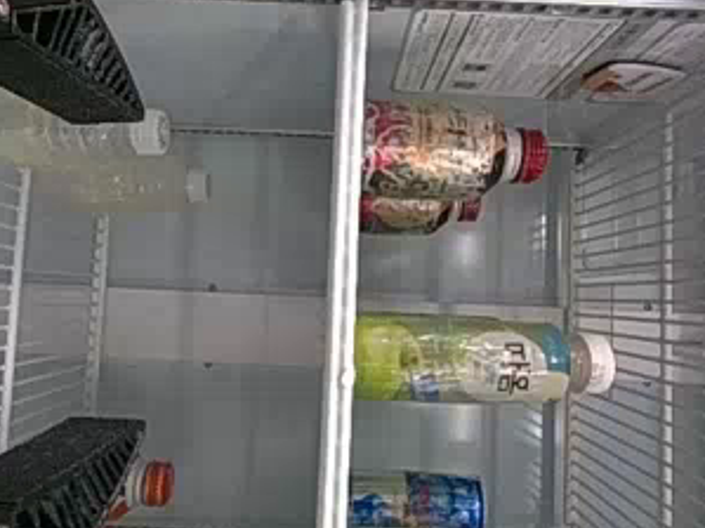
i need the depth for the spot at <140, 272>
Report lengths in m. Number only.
0.615
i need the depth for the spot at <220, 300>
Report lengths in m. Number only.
0.612
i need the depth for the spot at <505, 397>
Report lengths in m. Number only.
0.336
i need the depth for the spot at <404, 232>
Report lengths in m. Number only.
0.509
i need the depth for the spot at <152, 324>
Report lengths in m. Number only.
0.610
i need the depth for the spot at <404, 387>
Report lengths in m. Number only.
0.330
